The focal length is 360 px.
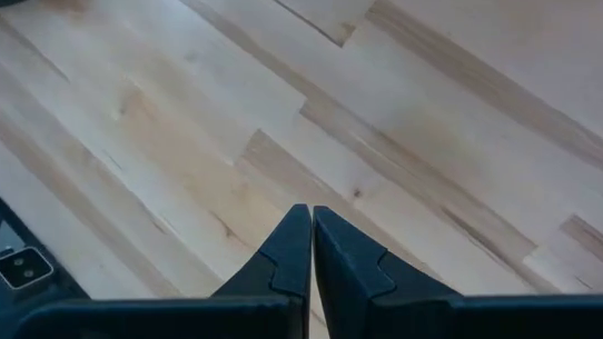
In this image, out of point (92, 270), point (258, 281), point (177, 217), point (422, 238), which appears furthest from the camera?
point (92, 270)

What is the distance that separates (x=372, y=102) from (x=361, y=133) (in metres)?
0.024

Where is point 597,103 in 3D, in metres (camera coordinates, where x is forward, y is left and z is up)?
(0.220, -0.176, 0.039)

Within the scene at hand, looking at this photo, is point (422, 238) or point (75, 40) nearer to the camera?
point (422, 238)

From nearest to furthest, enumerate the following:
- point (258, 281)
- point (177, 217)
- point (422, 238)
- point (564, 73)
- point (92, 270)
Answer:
point (258, 281) < point (564, 73) < point (422, 238) < point (177, 217) < point (92, 270)

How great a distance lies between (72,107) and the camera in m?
0.356

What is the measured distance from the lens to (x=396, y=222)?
0.884 ft

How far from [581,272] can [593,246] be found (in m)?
0.019

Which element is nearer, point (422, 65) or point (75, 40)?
point (422, 65)

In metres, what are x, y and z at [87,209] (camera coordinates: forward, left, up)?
(0.370, 0.226, -0.042)

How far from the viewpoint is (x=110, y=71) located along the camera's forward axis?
333 mm

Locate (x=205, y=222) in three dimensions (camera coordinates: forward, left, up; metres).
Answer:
(0.324, 0.087, -0.048)

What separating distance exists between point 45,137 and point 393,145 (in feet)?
1.189

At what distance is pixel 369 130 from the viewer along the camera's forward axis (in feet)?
0.869

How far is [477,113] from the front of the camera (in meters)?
0.241

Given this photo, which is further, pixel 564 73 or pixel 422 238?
pixel 422 238

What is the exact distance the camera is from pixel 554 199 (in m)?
0.235

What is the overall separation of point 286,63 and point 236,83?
4.6 centimetres

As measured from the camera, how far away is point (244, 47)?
28.6 centimetres

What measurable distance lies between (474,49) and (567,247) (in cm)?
14.0

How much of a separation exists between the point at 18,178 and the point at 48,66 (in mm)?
140

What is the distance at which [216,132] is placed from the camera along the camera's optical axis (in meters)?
0.306

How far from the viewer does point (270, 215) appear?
30.1 cm
